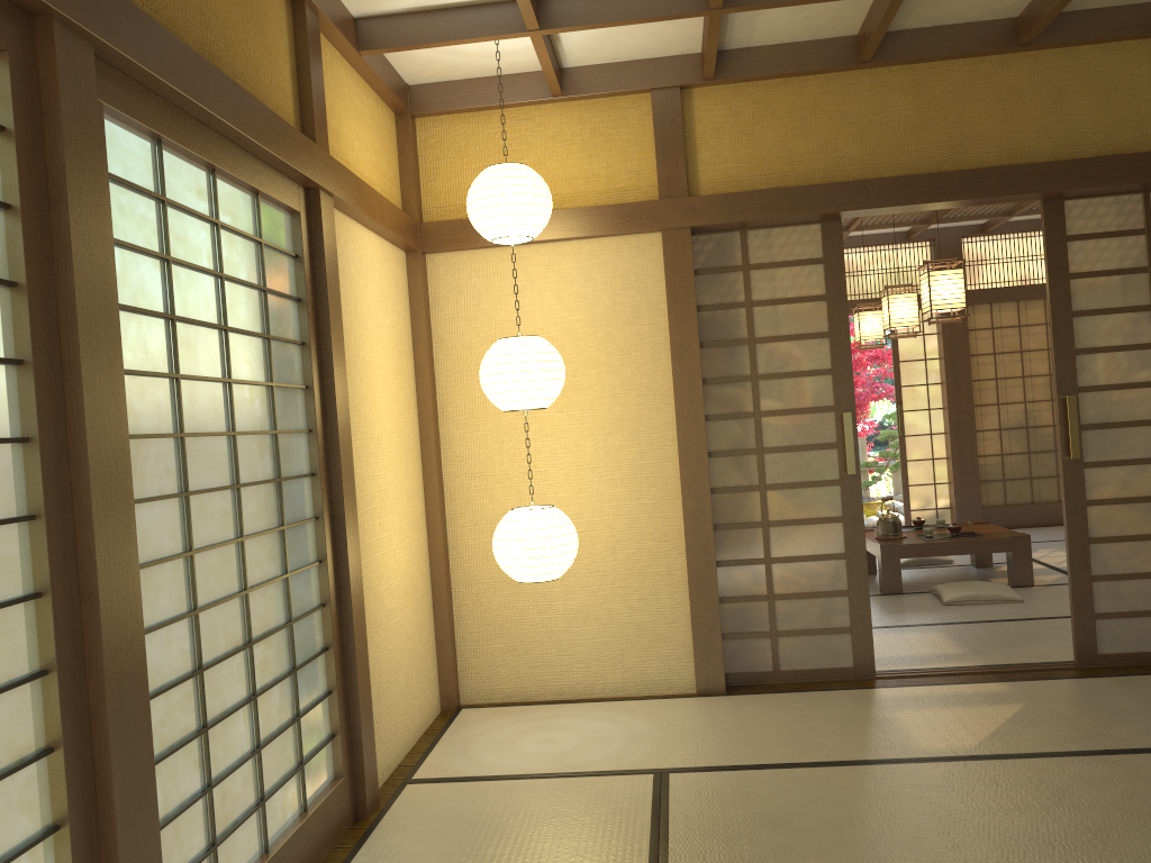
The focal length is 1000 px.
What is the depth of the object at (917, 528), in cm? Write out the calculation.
Endpoints: (902, 530), (947, 527)
Real span ≈ 34.3 cm
Apparent span = √((947 − 902)² + (530 − 527)²) = 45 px
Distance from the camera = focal length × real span / apparent span = 1000 × 34.3 / 45 = 762.2 cm
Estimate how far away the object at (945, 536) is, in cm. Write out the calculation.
Endpoints: (917, 537), (981, 534)
Real span ≈ 44.9 cm
Apparent span = √((981 − 917)² + (537 − 534)²) = 64 px
Distance from the camera = focal length × real span / apparent span = 1000 × 44.9 / 64 = 701.6 cm
